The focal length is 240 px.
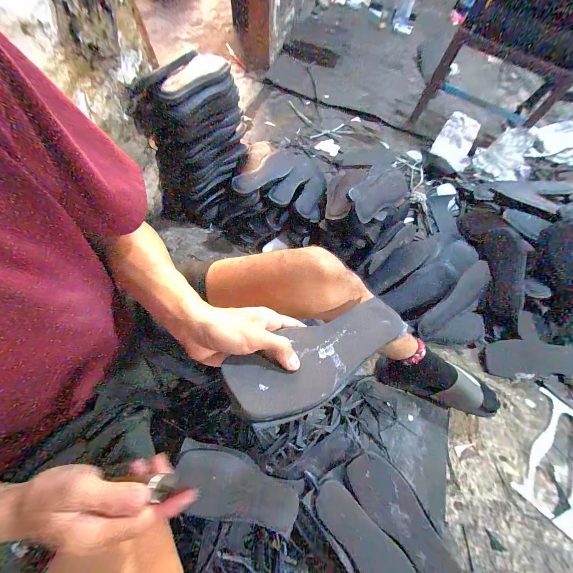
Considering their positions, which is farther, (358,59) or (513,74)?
(358,59)

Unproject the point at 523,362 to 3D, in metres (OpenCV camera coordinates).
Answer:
(0.614, 0.197, 0.624)

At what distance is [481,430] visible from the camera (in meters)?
0.57

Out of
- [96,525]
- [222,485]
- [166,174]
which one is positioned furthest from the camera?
[166,174]

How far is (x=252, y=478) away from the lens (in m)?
0.43

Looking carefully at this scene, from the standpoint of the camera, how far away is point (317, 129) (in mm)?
1060

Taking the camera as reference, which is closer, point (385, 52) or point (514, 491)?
point (514, 491)

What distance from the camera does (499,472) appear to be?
1.785 ft

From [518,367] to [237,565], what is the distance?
768mm

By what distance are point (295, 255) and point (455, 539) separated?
66.3 cm

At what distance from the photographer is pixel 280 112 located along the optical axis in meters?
1.07

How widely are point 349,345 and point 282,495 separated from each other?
355mm

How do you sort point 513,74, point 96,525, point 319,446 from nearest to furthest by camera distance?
point 96,525 → point 319,446 → point 513,74

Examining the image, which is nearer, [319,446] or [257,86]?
[319,446]

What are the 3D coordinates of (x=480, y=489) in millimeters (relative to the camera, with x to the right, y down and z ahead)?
(426, 446, 528)

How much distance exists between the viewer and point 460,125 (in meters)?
1.06

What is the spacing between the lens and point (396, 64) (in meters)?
1.48

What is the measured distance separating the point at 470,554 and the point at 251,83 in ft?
6.00

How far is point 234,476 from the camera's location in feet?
1.39

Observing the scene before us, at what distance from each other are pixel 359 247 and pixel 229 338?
0.60 meters

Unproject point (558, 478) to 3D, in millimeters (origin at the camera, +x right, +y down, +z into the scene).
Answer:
(612, 432, 542)

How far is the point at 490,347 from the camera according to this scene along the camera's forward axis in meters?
0.64

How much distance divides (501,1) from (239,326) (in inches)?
58.60
